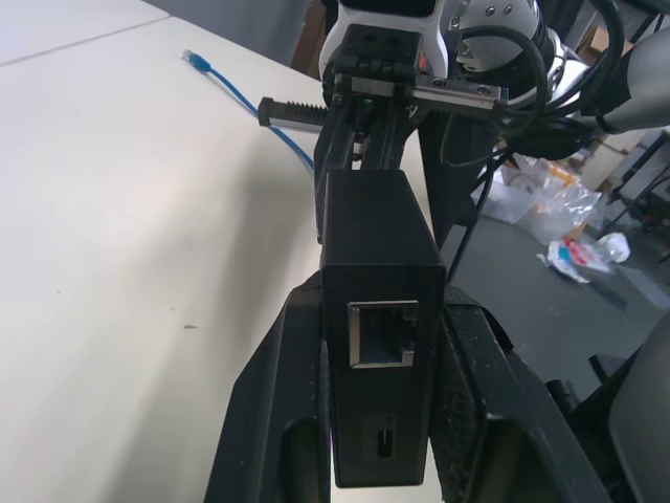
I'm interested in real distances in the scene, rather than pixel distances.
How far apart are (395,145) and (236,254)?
0.13 m

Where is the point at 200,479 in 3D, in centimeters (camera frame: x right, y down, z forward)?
(-5.3, 8.9, 16.1)

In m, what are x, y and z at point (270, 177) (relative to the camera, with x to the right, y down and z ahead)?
(-0.053, -0.063, 0.342)

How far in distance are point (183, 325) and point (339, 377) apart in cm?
15.1

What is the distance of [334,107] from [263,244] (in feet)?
0.40

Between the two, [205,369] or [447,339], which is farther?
[205,369]

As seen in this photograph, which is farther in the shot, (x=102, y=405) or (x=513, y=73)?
(x=513, y=73)

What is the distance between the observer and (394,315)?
7.3cm

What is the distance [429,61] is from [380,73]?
0.03 metres

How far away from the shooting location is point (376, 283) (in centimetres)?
7.1

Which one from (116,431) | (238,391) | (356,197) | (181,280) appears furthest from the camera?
(181,280)

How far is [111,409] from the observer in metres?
0.17

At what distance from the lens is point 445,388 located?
72mm

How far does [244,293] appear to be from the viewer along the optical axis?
23.9cm

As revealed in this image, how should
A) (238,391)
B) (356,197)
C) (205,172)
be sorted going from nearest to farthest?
(238,391), (356,197), (205,172)

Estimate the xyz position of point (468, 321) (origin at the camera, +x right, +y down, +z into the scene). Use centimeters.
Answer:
(2.4, 1.2, 7.4)

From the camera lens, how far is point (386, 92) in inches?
7.05

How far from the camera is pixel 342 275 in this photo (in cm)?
7.1

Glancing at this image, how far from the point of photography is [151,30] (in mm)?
480

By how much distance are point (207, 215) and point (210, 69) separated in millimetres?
255

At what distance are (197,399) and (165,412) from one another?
0.046 ft

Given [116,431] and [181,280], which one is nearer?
[116,431]

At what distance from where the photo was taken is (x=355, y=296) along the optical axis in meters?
0.07
